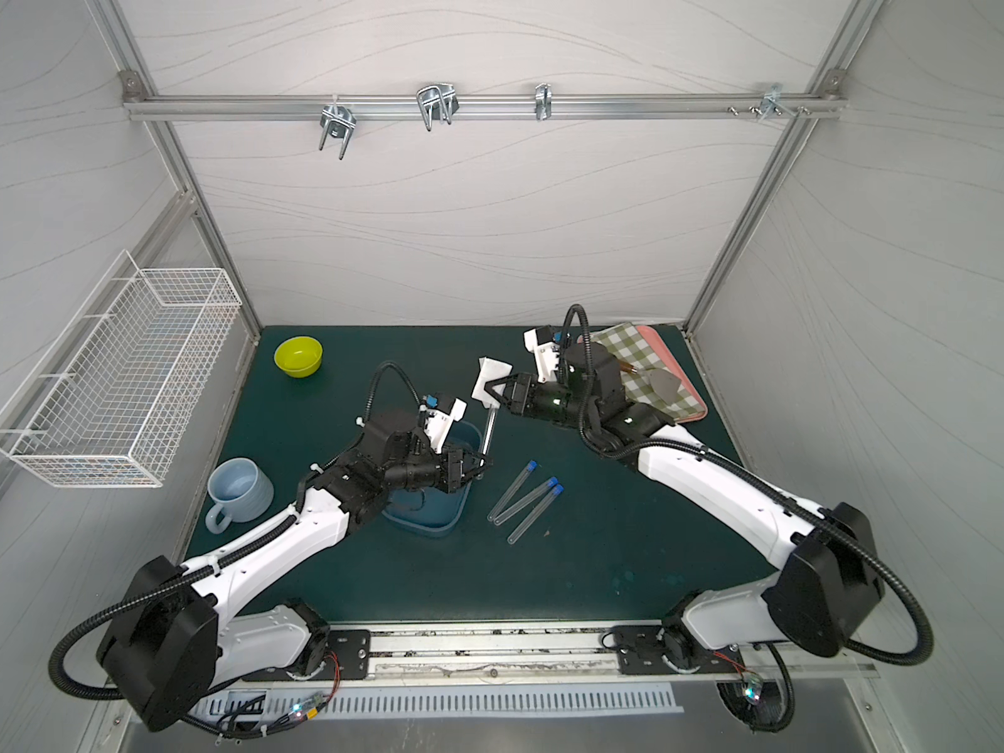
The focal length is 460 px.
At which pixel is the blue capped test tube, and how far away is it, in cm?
(533, 466), 96.8 cm
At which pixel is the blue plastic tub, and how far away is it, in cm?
(427, 512), 90.2 cm
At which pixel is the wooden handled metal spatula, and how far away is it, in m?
(667, 383), 1.104 m
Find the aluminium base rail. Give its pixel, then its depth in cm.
(439, 654), 76.5 cm
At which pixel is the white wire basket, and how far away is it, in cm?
(100, 409), 68.0 cm
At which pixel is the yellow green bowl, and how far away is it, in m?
(298, 357), 1.139 m
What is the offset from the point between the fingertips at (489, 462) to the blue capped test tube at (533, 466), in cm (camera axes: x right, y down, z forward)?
10.7, 5.2, 21.3
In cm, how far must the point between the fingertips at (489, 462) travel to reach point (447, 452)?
11.2
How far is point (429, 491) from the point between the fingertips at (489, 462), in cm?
11.6
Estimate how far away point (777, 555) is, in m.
0.451
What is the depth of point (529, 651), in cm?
76.7
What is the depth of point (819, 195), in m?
0.862
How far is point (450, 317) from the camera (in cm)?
123.9
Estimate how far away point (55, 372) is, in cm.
62.1
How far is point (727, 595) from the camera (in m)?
0.591
